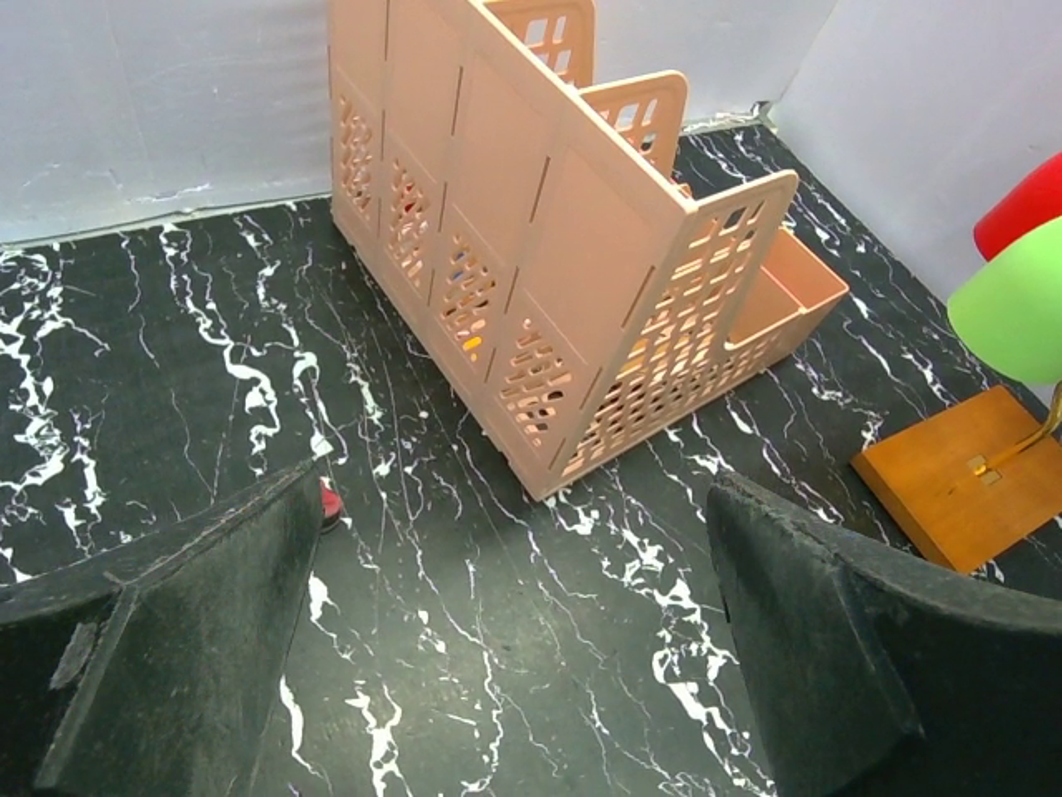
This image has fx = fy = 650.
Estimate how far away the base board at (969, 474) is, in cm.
51.5
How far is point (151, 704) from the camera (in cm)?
8.1
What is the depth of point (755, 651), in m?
0.116
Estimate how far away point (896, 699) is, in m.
0.073
